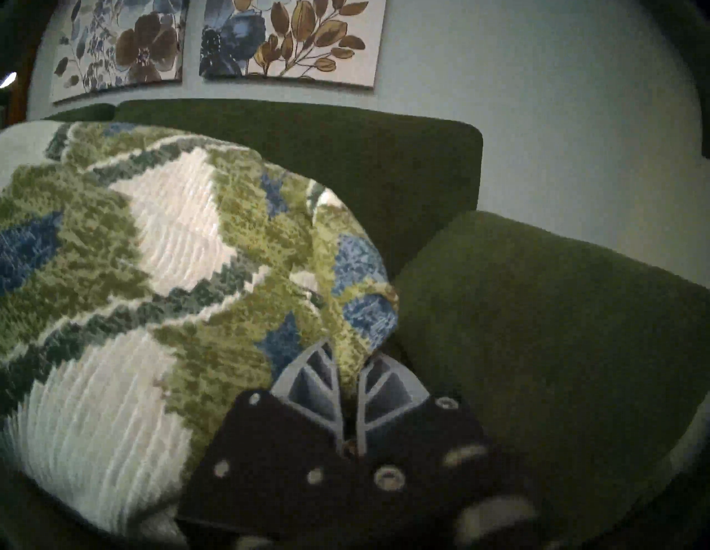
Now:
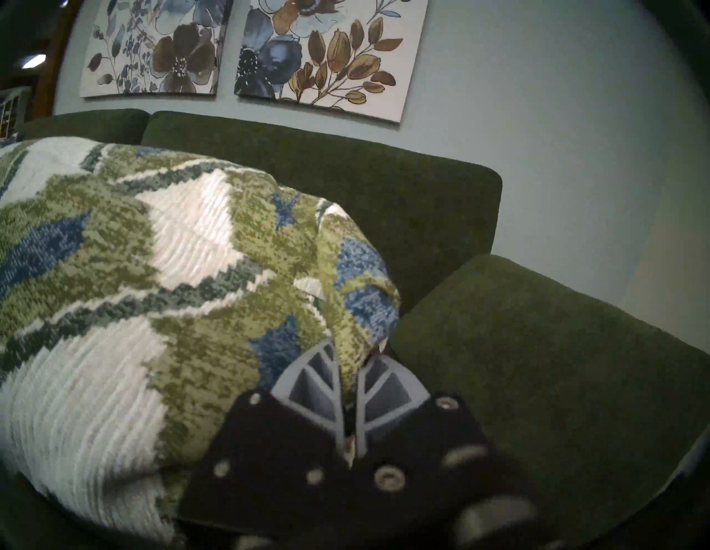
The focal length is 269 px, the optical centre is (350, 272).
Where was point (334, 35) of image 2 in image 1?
[297, 5]
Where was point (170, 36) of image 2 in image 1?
[131, 28]
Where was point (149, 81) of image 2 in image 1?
[115, 75]
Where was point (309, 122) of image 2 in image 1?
[279, 95]
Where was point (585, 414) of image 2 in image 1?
[585, 367]
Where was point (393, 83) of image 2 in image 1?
[362, 47]
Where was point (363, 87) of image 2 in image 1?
[331, 53]
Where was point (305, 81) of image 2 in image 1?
[271, 54]
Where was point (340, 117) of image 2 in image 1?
[311, 87]
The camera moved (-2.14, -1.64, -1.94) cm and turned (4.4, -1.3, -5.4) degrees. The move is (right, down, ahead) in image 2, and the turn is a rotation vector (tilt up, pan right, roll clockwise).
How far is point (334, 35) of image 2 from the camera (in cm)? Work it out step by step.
In image 1: (297, 5)
Lens distortion: too large to triangulate
Depth by eye ≈ 79.5 cm
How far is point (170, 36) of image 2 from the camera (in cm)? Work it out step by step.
In image 1: (131, 28)
Lens distortion: too large to triangulate
Depth by eye ≈ 81.5 cm
